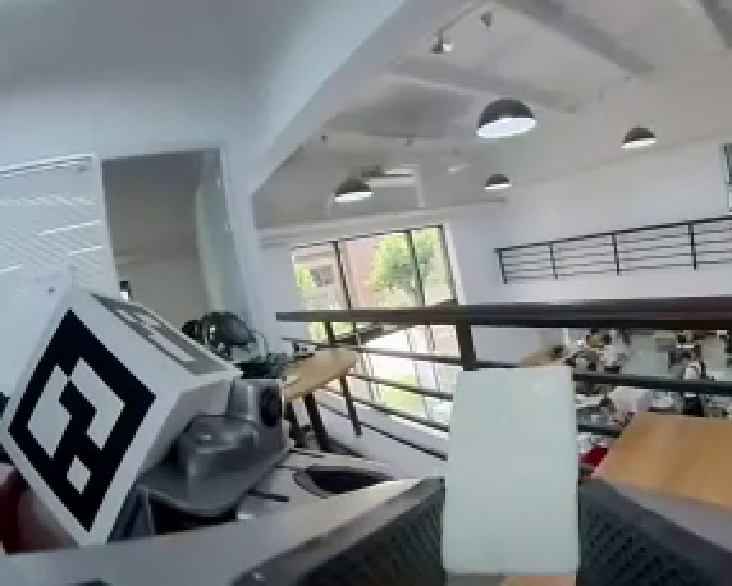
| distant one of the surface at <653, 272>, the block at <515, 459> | the surface at <653, 272> |
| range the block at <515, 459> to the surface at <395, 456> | 7.1 ft |
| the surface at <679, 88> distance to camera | 12.6 ft |
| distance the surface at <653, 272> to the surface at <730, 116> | 8.6 ft |
